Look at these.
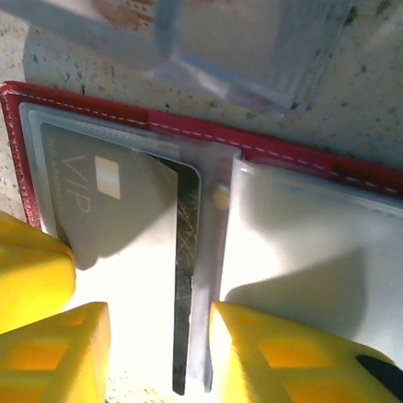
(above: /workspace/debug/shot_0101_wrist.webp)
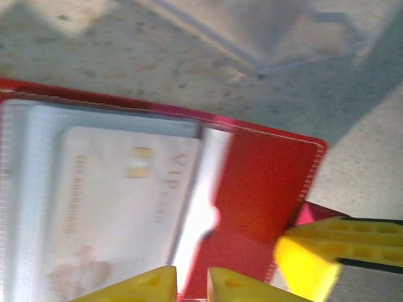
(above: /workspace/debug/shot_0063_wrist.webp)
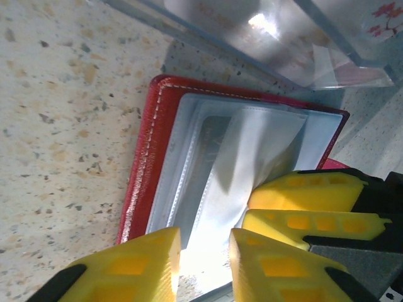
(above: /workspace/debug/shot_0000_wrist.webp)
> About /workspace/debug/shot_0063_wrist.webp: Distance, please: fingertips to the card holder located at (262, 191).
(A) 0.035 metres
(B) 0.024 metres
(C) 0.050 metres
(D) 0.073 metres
(D)
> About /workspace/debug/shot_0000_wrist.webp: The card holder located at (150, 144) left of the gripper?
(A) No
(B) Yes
(B)
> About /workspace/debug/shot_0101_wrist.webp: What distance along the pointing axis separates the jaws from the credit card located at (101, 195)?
0.022 metres
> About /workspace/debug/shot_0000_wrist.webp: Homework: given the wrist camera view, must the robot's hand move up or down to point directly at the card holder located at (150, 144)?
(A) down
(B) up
(B)
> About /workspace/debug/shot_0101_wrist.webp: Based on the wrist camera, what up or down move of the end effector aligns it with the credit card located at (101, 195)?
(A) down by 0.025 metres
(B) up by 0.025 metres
(B)
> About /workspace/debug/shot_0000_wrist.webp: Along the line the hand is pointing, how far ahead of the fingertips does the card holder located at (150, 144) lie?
0.013 metres
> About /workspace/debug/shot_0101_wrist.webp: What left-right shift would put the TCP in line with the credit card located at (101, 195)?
Left by 0.016 metres
